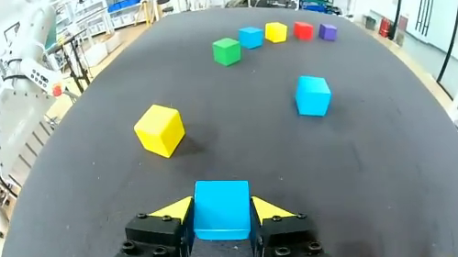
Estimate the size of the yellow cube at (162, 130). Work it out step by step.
True span ≈ 4.0 cm
Opposite edges: (141, 116), (179, 141)
Span in pixels = √((179 − 141)² + (141 − 116)²) = 45 px
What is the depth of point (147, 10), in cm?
330.9
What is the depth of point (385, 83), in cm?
24.0
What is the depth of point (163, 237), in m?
0.060
